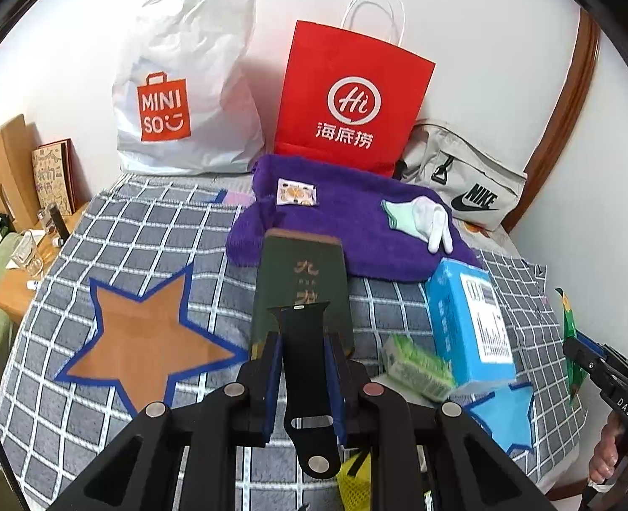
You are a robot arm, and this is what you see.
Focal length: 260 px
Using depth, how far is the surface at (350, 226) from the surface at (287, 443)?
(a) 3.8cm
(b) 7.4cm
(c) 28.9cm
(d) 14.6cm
(c)

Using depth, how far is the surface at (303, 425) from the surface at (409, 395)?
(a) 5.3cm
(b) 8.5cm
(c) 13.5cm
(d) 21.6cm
(c)

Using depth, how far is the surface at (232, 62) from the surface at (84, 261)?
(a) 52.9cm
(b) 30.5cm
(b)

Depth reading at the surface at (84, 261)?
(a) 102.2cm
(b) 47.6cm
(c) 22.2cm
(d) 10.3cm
(c)

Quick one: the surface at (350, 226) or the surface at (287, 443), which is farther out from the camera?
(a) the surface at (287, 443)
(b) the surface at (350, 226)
(b)

